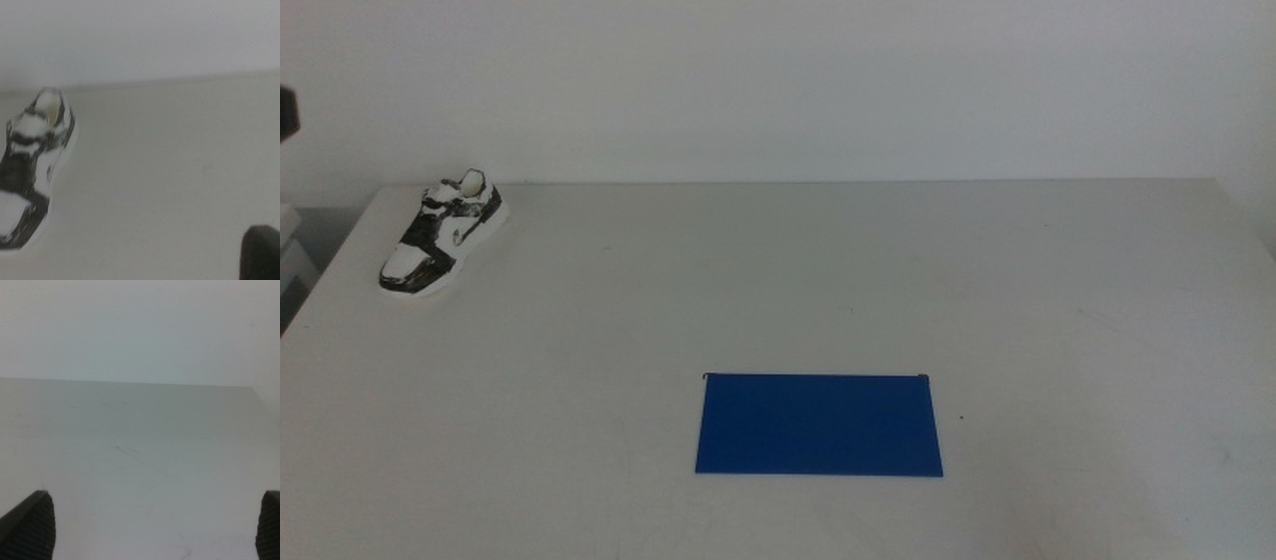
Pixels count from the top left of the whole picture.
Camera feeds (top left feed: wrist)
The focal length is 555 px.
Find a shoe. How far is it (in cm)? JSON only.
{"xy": [26, 186], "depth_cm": 47.9}
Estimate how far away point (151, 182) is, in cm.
52.7
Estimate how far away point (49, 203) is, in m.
0.503
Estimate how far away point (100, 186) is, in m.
0.533
